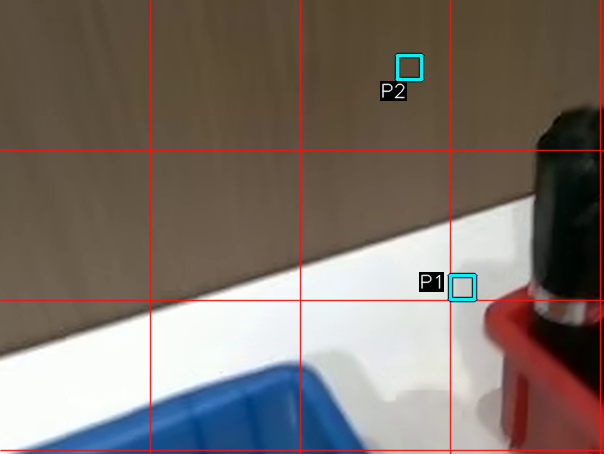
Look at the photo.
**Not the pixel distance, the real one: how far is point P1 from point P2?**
0.133 m

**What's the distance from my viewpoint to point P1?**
0.478 m

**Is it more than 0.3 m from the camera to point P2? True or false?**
True

